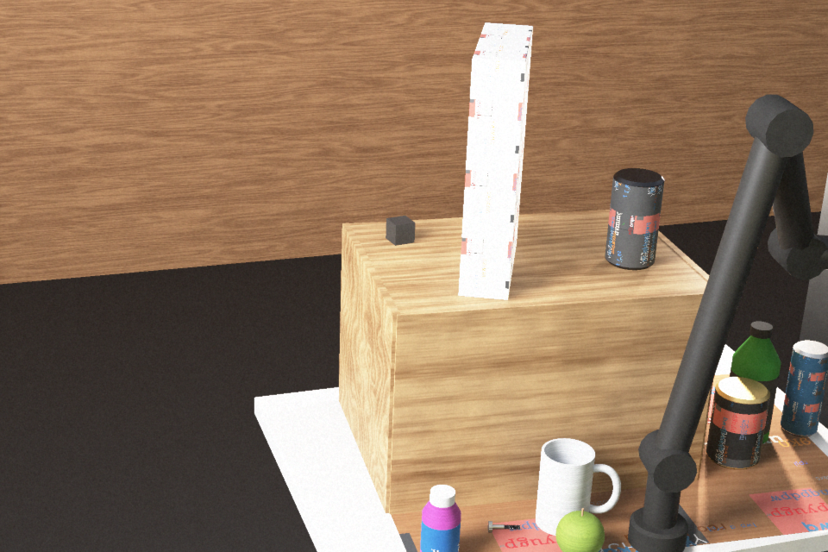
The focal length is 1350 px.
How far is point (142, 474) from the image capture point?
9.533 ft

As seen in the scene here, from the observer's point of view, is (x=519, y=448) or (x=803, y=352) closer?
(x=519, y=448)

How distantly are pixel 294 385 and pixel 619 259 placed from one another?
166.1 centimetres

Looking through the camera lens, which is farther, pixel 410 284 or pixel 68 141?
pixel 68 141

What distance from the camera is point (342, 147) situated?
12.995 ft

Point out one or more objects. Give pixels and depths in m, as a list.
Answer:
- can (634, 218): 1.741 m

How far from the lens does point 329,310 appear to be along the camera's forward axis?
12.185 feet

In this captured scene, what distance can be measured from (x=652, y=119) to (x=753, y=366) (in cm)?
247.7

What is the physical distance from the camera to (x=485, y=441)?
1717mm

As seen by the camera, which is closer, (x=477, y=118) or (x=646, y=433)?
(x=477, y=118)

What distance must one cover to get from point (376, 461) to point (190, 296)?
6.871ft

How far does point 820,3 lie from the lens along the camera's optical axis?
4294 mm

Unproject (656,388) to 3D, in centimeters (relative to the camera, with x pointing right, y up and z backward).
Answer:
(31.6, -14.6, -175.1)

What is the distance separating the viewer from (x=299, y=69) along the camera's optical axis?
12.548ft

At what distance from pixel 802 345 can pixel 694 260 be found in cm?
225.9

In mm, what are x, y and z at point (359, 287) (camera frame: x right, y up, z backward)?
(-73, -16, -1800)

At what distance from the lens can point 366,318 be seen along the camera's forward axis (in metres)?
1.769

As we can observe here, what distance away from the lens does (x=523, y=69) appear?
1553mm
